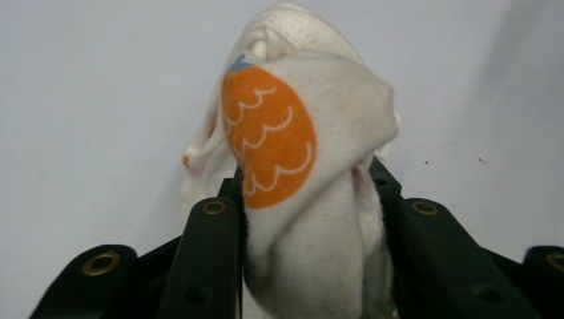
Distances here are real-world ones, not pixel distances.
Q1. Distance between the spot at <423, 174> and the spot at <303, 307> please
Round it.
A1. Just about 14 cm.

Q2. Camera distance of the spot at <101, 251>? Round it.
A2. Estimated at 6 cm.

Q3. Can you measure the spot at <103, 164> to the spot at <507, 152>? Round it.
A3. It's about 25 cm.

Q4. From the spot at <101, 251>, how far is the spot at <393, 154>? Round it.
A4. About 16 cm apart.

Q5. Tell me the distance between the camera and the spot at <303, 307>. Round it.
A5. Close to 7 cm.

